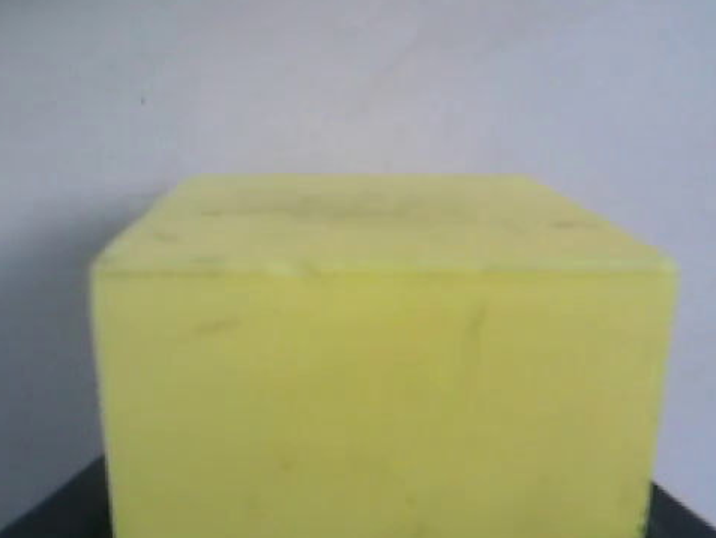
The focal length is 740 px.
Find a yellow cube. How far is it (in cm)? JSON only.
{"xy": [380, 385], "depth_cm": 6.9}
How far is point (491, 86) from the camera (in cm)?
14.1
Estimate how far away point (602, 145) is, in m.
0.149
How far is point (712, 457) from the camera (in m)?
0.187
